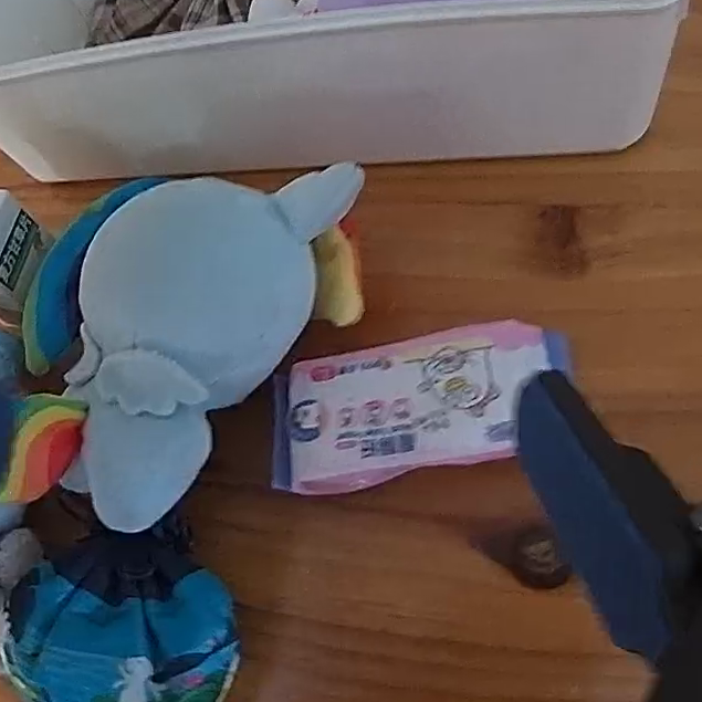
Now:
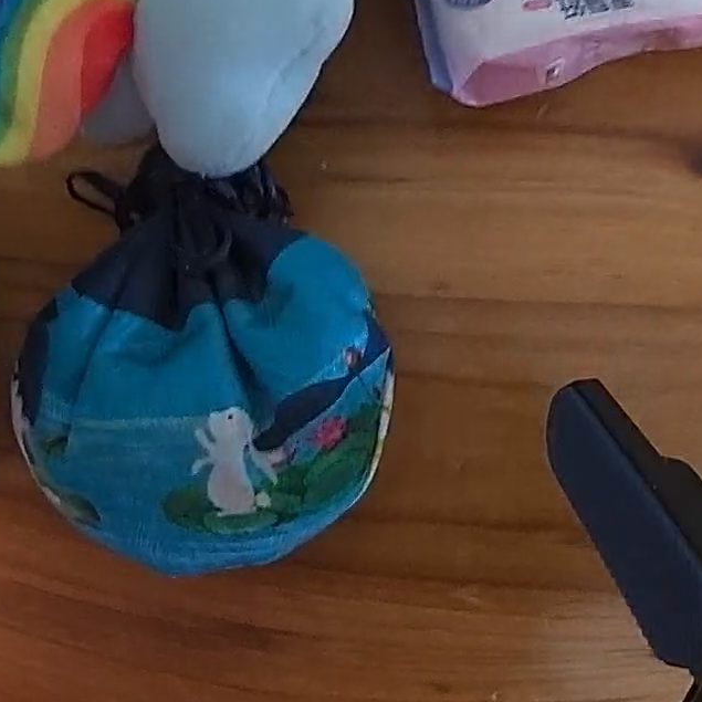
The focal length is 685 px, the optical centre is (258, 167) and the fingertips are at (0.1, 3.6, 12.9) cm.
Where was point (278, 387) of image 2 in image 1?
[169, 651]
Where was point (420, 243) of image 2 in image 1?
[269, 576]
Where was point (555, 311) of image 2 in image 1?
[351, 632]
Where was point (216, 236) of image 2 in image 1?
[147, 561]
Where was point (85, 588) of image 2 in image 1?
out of view
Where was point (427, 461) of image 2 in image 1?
out of view
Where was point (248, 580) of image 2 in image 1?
out of view
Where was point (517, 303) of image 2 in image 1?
[326, 623]
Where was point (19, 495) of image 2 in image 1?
out of view
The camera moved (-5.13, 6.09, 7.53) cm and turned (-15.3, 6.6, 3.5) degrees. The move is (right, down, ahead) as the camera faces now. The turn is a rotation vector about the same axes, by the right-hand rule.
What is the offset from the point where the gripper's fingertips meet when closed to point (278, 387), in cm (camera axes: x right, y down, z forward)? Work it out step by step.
In image 1: (169, 651)
Lens distortion: too large to triangulate
Depth: about 11.7 cm
Right of the camera = (x - centre x) * depth / focal length = (278 - 258) * 11.7 / 685 = 0.3 cm
Down from the camera = (y - centre y) * depth / focal length = (387 - 167) * 11.7 / 685 = 3.8 cm
Offset = (right, down, depth) - fingertips = (0.3, 3.8, 11.7) - (0.1, 3.6, 12.9) = (0.2, 0.2, -1.2) cm
Between the fingers? yes
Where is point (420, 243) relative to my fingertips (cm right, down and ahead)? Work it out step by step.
In image 1: (269, 576)
Lens distortion: large, but it mostly cancels out here
With the camera's turn undone = (269, 576) rotated by (15.3, -6.6, -3.5) degrees = (210, 359)
Parallax in x = 210 - 420 = -210 px
Pixels from centre = 210 - 258 = -48 px
Depth = (focal length * move right - pixels from centre * move ahead) / parallax = (685 * (-5.13) - (-48) * 7.53) / (-210) = (-3514.05 - (-361.44)) / (-210) = -3152.61 / (-210) = 15.0 cm
Right of the camera = (x - centre x) * depth / focal length = (420 - 258) * 15.0 / 685 = 3.5 cm
Down from the camera = (y - centre y) * depth / focal length = (243 - 167) * 15.0 / 685 = 1.7 cm
Offset = (right, down, depth) - fingertips = (3.5, 1.7, 15.0) - (0.1, 3.6, 12.9) = (3.4, -1.9, 2.1) cm
Between the fingers? no
